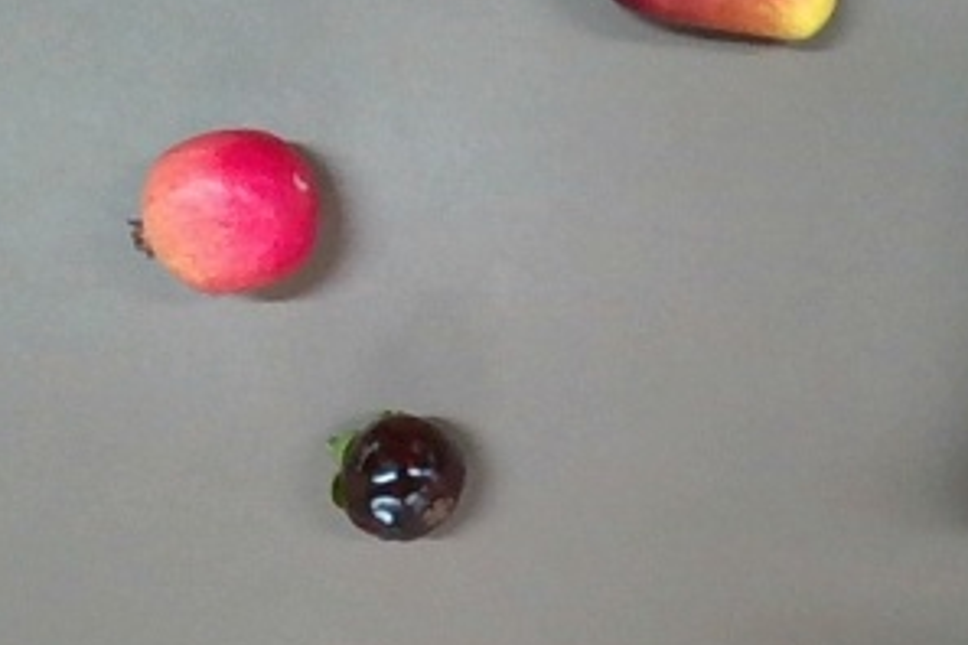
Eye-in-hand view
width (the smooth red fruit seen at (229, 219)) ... 7.7 cm
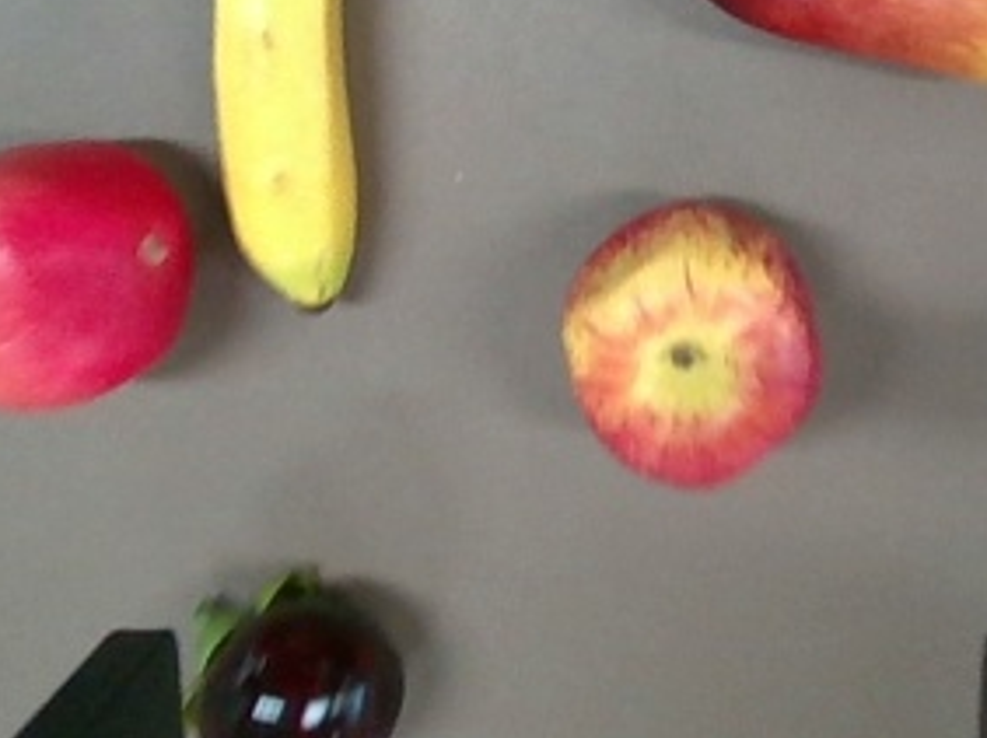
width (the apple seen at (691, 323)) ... 6.6 cm
